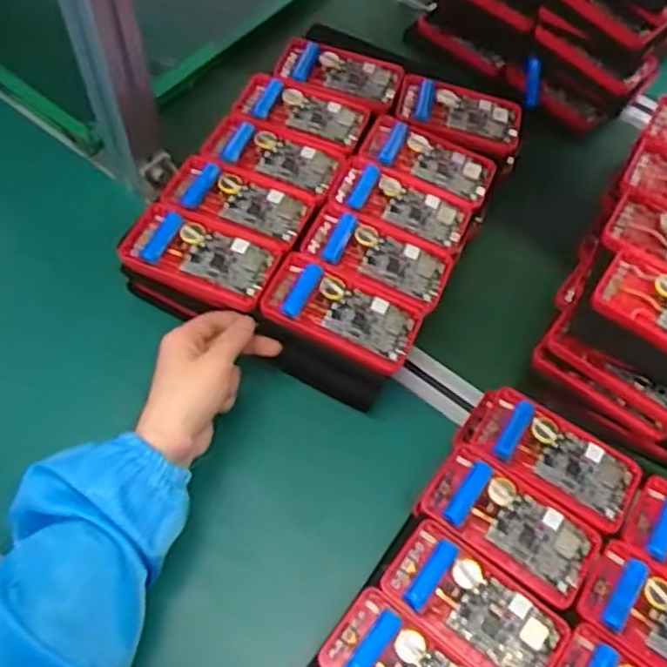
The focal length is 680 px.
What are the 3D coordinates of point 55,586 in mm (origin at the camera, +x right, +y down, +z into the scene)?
(-179, 163, 441)

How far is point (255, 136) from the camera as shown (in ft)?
2.079

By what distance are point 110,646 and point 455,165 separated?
48.9 cm

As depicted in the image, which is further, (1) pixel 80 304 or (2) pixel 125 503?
(1) pixel 80 304

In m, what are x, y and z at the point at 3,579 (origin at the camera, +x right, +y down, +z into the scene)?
(-0.213, 0.159, 0.441)

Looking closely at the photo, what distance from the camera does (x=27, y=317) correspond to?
54.6 centimetres

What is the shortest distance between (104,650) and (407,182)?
447 millimetres

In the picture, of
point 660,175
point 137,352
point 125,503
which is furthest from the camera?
point 137,352

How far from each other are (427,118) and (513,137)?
0.087 m

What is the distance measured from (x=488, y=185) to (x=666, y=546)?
1.123 ft

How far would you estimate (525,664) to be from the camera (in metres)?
0.456

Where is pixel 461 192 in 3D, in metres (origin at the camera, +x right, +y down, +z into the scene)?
(0.118, -0.131, 0.631)

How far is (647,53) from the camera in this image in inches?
27.62

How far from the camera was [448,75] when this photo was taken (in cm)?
84.0

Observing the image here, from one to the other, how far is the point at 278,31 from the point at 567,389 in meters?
0.548

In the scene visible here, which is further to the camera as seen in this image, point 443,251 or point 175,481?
point 443,251

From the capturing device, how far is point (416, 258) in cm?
58.9

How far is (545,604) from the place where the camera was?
47.5 centimetres

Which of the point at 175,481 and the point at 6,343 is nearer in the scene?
the point at 175,481

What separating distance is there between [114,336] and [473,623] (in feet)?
1.374

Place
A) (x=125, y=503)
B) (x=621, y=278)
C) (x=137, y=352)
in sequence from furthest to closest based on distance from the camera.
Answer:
(x=137, y=352) > (x=621, y=278) > (x=125, y=503)

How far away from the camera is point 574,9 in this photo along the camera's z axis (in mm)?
692

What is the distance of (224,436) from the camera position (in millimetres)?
571
